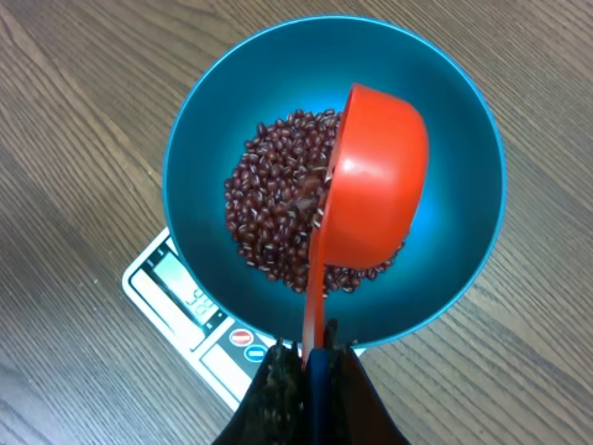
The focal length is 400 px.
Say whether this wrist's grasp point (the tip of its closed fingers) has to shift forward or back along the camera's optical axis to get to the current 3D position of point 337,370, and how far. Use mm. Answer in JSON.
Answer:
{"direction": "back", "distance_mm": 17}

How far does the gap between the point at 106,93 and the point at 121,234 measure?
0.370 ft

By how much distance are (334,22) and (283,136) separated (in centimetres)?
7.4

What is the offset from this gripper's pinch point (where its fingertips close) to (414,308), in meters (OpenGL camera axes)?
(0.053, -0.009, -0.104)

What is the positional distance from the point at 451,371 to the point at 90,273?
0.878 ft

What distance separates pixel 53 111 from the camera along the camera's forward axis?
32.3 cm

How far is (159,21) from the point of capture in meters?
0.328

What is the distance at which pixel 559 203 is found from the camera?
0.931ft

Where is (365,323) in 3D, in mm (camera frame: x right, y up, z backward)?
(37, -54, -213)

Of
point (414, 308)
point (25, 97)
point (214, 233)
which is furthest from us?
point (25, 97)

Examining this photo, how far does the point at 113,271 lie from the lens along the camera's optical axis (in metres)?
0.301

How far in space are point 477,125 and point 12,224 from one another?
327mm

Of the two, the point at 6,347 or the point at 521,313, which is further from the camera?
the point at 6,347

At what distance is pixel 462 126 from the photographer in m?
0.207

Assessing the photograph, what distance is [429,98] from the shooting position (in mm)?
221

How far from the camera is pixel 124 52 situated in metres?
0.326

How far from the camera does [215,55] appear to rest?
1.053ft

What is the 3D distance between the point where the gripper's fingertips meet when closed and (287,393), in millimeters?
28

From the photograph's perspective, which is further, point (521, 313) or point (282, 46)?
point (521, 313)

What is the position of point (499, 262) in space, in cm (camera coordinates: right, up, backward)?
(14.8, -2.9, -28.1)

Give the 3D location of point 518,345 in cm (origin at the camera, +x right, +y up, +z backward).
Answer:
(15.7, -8.7, -27.1)

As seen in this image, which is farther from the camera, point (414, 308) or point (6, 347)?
point (6, 347)

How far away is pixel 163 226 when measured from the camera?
30.2cm

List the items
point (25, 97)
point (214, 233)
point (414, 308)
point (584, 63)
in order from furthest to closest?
point (25, 97) → point (584, 63) → point (214, 233) → point (414, 308)

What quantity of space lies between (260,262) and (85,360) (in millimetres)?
155

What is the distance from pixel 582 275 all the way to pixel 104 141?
1.214 feet

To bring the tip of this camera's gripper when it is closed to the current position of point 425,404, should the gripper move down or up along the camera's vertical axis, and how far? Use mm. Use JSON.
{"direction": "down", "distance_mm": 92}
